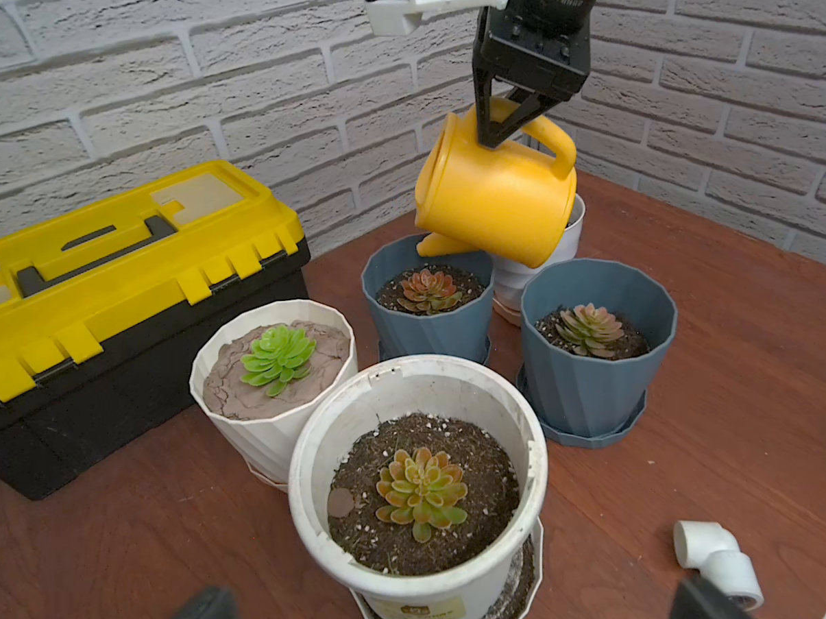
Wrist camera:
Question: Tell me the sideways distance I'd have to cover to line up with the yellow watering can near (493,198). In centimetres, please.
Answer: Right by 2.8 centimetres

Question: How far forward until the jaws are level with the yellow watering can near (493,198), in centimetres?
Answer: 31.6 centimetres

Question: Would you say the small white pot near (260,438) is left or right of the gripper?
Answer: Left

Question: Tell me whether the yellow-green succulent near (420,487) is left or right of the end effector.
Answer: Left

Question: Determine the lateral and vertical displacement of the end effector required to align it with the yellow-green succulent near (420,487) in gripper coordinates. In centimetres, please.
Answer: Left by 2.5 centimetres, then down by 13.5 centimetres

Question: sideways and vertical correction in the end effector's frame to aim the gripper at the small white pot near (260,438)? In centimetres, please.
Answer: Left by 15.5 centimetres, then down by 14.3 centimetres

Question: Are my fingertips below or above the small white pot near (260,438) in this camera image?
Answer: Below

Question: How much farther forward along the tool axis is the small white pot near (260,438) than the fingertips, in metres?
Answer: 0.228 metres

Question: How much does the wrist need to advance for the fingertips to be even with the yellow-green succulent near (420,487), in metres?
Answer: 0.170 metres

